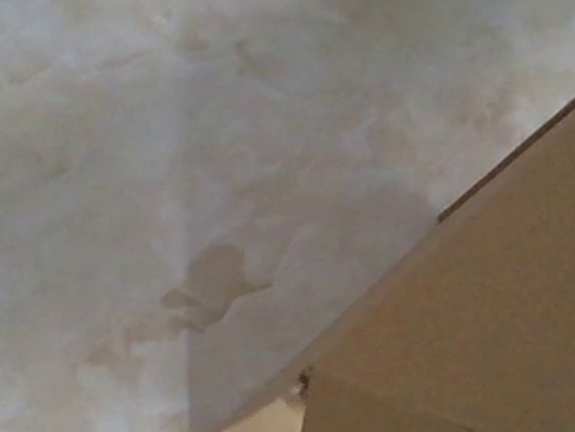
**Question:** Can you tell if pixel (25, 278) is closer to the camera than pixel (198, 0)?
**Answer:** yes

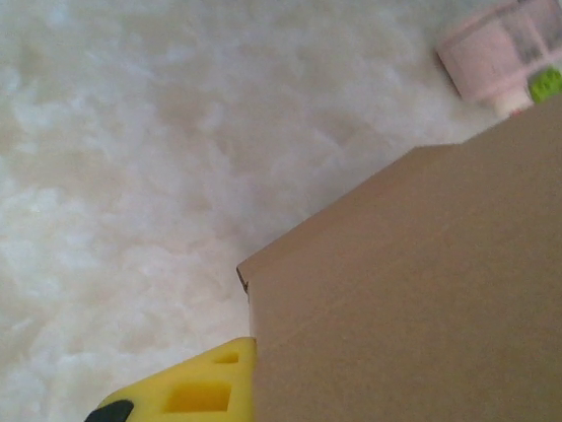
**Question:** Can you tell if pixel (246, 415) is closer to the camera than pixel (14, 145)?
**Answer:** yes

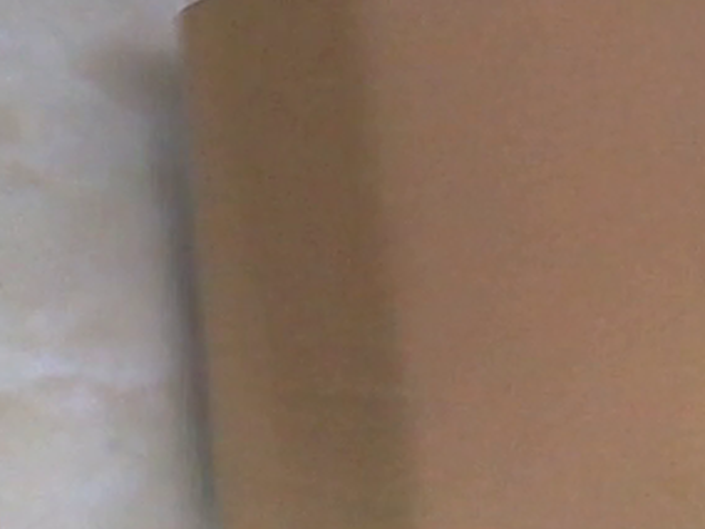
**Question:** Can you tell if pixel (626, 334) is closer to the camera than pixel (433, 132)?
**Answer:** no

